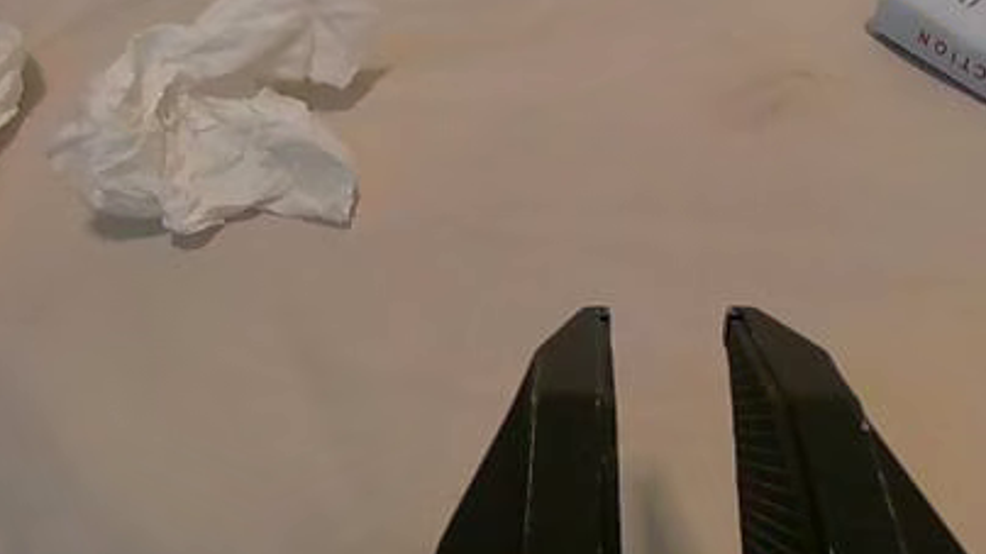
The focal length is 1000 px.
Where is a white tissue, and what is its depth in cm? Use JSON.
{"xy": [181, 137], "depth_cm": 21.5}
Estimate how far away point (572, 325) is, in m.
0.10
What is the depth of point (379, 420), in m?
0.18
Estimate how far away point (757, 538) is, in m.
0.09
